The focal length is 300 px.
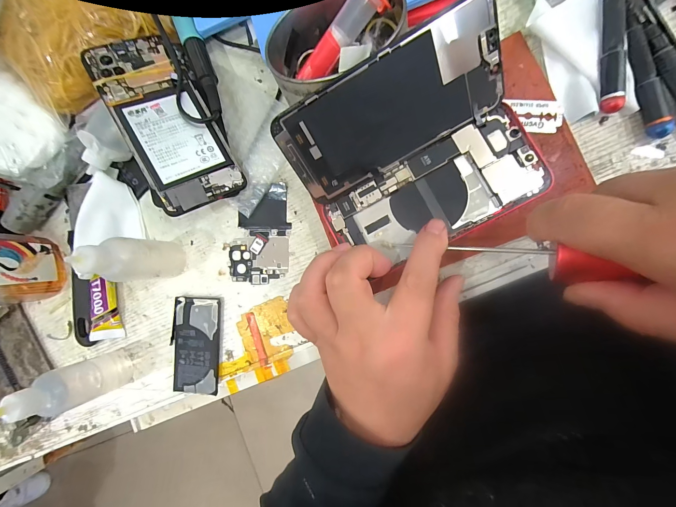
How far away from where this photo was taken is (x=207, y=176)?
0.251m

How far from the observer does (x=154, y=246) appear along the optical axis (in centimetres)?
24.7

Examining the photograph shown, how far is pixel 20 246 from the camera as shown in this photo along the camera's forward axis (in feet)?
0.886

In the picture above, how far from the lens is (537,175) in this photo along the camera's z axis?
19.4 cm

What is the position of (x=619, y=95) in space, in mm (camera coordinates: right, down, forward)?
(204, -114, 213)

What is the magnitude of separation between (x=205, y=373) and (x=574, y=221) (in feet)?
0.956

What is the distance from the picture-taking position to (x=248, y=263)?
270 millimetres

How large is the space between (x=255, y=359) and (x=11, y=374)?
26.8 centimetres

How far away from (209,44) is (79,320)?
297mm

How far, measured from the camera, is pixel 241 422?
1097 mm

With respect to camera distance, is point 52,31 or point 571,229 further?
point 52,31

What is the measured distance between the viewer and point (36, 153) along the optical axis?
264mm

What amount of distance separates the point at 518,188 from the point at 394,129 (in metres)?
0.091

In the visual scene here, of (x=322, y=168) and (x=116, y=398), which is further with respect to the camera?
(x=116, y=398)

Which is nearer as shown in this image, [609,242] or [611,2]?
[609,242]

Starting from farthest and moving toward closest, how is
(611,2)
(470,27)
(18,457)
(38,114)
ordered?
(18,457) → (38,114) → (611,2) → (470,27)

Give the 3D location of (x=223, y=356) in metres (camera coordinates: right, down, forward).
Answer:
(-0.106, 0.094, 0.272)

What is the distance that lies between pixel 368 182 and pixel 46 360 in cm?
37.2

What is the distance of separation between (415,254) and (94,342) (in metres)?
0.322

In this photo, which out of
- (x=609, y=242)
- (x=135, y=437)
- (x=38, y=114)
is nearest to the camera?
(x=609, y=242)

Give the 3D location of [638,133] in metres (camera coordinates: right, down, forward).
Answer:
(0.226, -0.090, 0.222)

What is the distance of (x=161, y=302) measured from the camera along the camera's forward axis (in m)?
0.286

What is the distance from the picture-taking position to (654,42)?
216 mm
